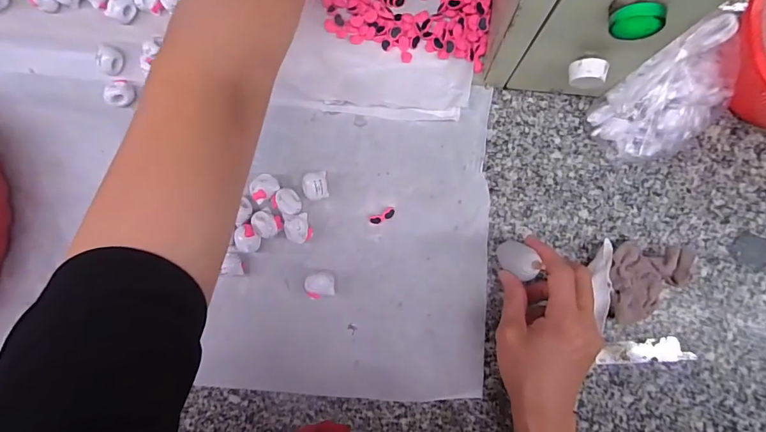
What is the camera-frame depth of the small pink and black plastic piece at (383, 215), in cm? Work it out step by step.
Edges: (369, 222), (394, 208)
True size across the view ≈ 2.6 cm
Size in the image = √((394 − 369)² + (222 − 208)²) = 29 px
Focal length ≈ 410 px
Distance from the camera = focal length × true size / size in the image = 410 × 2.6 / 29 = 36.8 cm
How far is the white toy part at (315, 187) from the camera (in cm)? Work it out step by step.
Edges: (315, 171), (315, 200)
True size across the view ≈ 2.6 cm
Size in the image = 200 − 171 = 29 px
Distance from the camera = focal length × true size / size in the image = 410 × 2.6 / 29 = 36.8 cm
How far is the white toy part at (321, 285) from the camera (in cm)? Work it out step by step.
Edges: (303, 285), (335, 285)
True size across the view ≈ 2.8 cm
Size in the image = 335 − 303 = 32 px
Distance from the camera = focal length × true size / size in the image = 410 × 2.8 / 32 = 35.9 cm
